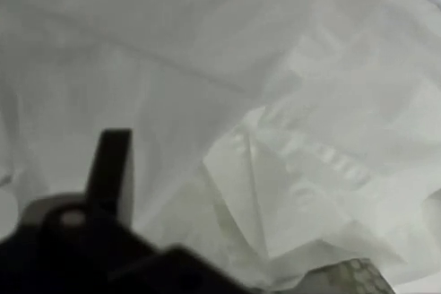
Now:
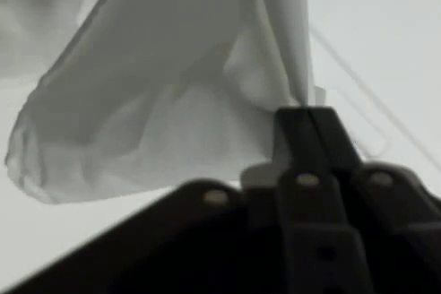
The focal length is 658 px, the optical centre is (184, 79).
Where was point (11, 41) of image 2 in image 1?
[439, 245]
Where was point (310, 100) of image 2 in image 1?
moved
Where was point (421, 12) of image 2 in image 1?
out of view
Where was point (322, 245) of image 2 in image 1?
on the gripper
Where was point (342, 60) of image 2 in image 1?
out of view
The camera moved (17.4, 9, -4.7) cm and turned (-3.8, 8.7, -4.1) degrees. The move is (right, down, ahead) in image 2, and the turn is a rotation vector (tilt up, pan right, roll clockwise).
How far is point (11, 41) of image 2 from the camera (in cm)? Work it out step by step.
Same point in image 1: (439, 245)
Lens distortion: small
With the camera's turn undone = (439, 245) rotated by (3.8, -8.7, 4.1) degrees = (317, 206)
Disparity in x = 317 - 11 = 306 px
Pixels from centre = 317 - 184 = 133 px
Depth = (focal length * move right - pixels from centre * move ahead) / disparity = (658 * 17.4 - 133 * (-4.7)) / 306 = (11449.2 - (-625.1)) / 306 = 12074.3 / 306 = 39.5 cm
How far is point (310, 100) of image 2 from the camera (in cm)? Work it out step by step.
Same point in image 1: it moved, so can't triangulate
Estimated depth: about 17.2 cm
